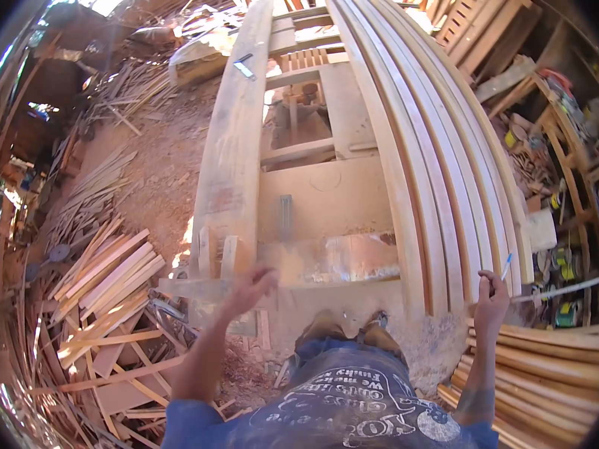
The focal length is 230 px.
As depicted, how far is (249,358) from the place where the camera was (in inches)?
51.79

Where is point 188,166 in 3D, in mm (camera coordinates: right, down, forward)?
(-1026, -545, 1919)

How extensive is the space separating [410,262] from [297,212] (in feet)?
1.098

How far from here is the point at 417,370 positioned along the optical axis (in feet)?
3.526

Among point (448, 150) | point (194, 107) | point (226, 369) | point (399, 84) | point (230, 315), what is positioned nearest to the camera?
point (230, 315)

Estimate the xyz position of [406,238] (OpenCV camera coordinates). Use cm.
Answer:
(23.8, 2.9, 47.1)

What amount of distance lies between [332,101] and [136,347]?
6.584ft

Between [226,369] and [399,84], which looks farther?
[226,369]

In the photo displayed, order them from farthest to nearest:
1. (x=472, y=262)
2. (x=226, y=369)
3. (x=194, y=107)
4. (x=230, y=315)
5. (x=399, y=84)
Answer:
(x=194, y=107) > (x=226, y=369) > (x=399, y=84) > (x=472, y=262) > (x=230, y=315)

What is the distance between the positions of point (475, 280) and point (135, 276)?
204.3 cm

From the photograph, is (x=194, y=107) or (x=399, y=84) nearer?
(x=399, y=84)

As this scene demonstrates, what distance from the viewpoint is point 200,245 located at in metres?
0.619

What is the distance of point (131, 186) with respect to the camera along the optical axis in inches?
82.22

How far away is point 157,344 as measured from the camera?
1.367 meters

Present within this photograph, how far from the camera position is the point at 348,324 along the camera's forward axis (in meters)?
1.317

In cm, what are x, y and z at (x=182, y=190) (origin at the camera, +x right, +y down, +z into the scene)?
(-102.6, -30.4, 182.8)

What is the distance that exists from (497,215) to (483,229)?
68mm

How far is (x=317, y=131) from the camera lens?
107.5 cm

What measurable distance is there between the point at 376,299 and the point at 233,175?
106.9 cm

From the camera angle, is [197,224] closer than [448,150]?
No

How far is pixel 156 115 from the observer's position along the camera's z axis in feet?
7.631

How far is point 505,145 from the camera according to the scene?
1.272 meters

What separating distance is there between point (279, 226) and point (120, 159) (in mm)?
3080
